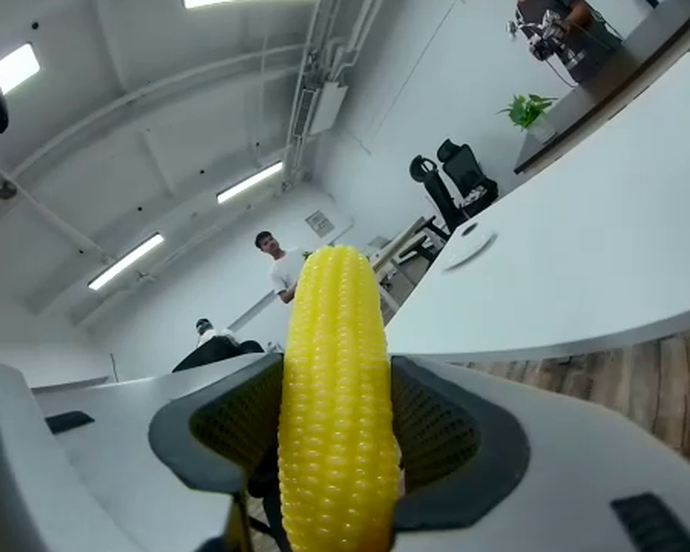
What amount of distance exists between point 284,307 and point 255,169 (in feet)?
8.49

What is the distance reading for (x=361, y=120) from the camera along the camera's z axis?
3230 millimetres

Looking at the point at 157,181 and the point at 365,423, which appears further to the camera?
the point at 157,181

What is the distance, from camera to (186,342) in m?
3.66

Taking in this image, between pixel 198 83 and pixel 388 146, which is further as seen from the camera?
pixel 388 146

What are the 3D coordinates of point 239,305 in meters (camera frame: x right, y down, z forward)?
(-1.946, 0.589, 4.122)

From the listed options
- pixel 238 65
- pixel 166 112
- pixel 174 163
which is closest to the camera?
pixel 166 112

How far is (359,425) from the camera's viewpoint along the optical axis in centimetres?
8.9

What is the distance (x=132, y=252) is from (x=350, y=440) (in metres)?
3.67

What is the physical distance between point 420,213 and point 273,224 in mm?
2948

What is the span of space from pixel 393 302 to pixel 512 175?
219.9cm

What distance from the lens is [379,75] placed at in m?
2.49

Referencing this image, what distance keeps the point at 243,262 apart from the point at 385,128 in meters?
3.52

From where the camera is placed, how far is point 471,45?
158.0cm

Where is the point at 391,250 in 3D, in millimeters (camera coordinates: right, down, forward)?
(452, -239, 2211)

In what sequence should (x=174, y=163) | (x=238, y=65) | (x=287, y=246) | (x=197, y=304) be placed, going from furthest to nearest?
(x=287, y=246) > (x=197, y=304) > (x=174, y=163) > (x=238, y=65)

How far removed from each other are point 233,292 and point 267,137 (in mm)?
2896

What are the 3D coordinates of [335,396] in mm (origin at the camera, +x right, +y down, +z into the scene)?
(-4, 51, 94)

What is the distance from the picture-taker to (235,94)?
7.522 ft

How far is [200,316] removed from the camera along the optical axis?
3841 mm

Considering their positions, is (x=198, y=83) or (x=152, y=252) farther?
(x=152, y=252)

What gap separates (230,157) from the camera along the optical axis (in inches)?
128.39

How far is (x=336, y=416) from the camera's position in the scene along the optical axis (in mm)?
90
